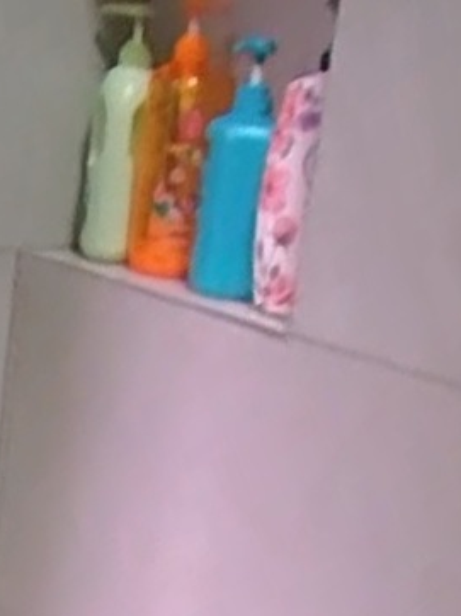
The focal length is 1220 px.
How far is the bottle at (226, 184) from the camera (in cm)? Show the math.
Opposite edges: (254, 34), (221, 300)
True size ≈ 24.1 cm
Size in pixels = √((254 - 221)² + (300 - 34)²) = 268 px
Depth = focal length × true size / size in pixels = 1220 × 24.1 / 268 = 109.7 cm
